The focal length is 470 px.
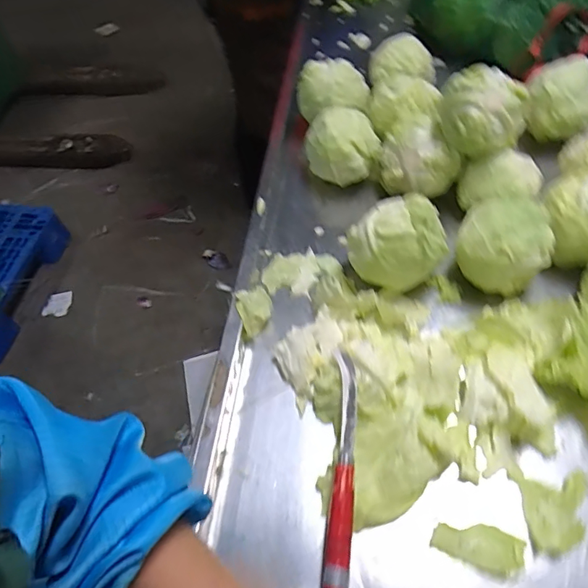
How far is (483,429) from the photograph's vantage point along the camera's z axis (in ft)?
1.697

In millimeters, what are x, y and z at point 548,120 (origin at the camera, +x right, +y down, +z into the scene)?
(405, -276, 754)

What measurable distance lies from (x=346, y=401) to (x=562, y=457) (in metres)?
0.232

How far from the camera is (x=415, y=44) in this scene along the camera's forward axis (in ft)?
2.831

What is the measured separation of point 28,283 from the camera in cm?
184.3

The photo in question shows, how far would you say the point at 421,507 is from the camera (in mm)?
493

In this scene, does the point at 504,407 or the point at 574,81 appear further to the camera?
the point at 574,81

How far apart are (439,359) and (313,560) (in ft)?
0.817

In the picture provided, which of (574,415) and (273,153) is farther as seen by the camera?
(273,153)

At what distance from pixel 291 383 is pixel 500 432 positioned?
23.6 centimetres

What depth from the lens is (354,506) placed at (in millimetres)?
473

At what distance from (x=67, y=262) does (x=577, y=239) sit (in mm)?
1833

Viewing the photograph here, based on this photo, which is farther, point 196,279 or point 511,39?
point 196,279

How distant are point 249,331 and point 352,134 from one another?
0.349 metres

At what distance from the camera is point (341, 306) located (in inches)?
24.19

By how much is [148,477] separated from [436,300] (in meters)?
0.448

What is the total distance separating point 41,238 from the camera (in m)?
1.864

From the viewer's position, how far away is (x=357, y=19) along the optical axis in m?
1.206

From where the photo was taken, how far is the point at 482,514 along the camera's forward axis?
1.558 ft

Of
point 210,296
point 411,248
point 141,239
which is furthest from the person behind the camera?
point 141,239

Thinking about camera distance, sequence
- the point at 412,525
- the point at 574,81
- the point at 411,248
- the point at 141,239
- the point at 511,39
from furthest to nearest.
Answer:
the point at 141,239 > the point at 511,39 > the point at 574,81 > the point at 411,248 > the point at 412,525

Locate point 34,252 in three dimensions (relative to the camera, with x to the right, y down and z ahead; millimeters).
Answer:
(-1026, -165, 1869)

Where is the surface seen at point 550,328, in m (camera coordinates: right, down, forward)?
(0.303, 0.041, 0.561)
